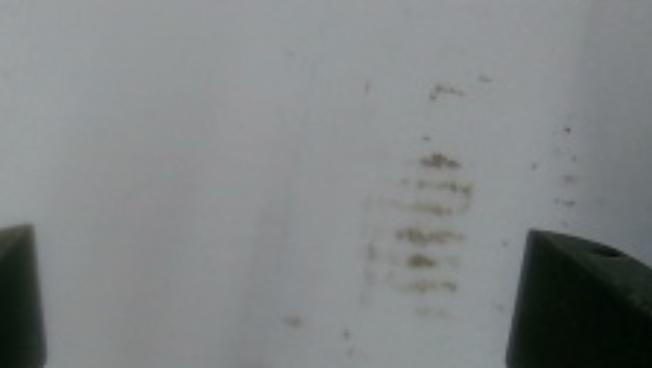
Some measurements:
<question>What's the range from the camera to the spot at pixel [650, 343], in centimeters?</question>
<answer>Approx. 8.1 centimeters</answer>
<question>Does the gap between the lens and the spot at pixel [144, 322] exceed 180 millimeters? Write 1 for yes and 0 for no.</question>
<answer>1</answer>
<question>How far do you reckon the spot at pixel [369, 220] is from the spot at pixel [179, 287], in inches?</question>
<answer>Approx. 3.5 inches</answer>
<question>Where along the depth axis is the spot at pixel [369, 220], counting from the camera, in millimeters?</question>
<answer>Approx. 287 millimeters</answer>
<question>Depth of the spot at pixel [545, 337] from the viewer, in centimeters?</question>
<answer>Approx. 10.0 centimeters</answer>
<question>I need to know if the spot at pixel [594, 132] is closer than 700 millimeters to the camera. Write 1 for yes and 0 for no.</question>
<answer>1</answer>
